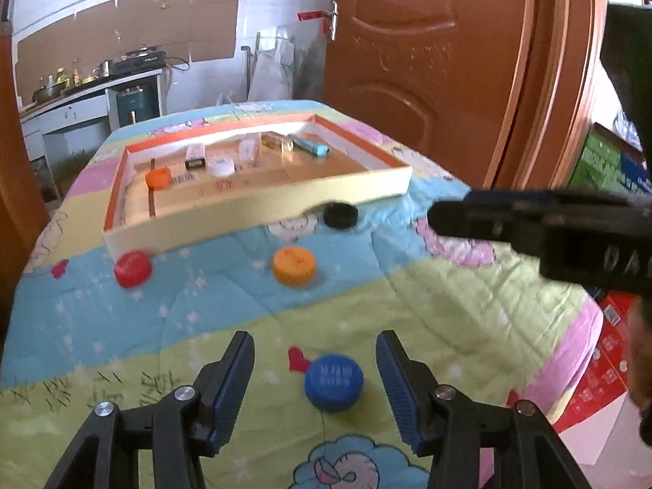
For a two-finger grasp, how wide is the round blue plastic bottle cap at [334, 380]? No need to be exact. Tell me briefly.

1 inch, roughly.

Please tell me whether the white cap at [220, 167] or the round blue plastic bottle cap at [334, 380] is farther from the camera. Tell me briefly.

The white cap.

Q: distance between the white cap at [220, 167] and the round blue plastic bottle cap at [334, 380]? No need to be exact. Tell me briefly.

10 inches or so.

